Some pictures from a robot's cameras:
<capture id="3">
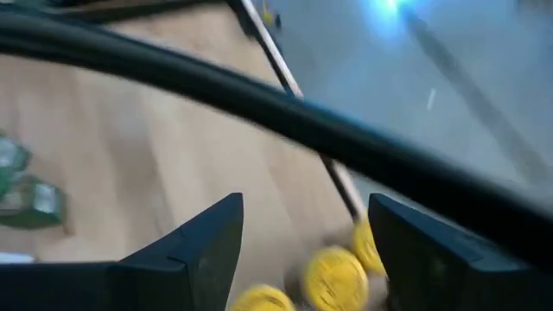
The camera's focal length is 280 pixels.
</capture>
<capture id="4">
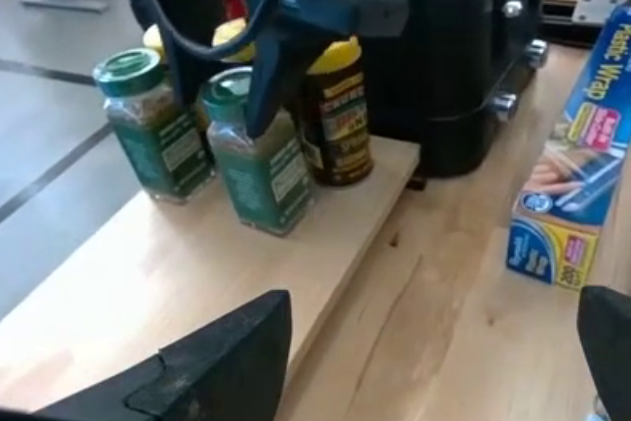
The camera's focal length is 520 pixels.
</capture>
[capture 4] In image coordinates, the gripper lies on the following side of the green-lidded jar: right.
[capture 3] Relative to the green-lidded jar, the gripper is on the right.
